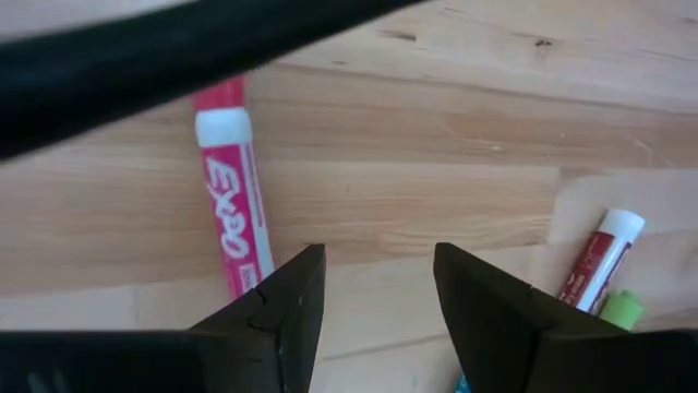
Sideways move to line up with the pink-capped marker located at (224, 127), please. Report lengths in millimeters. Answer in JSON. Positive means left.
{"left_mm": 51}
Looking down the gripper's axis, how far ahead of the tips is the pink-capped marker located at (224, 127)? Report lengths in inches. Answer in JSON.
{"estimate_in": 0.7}
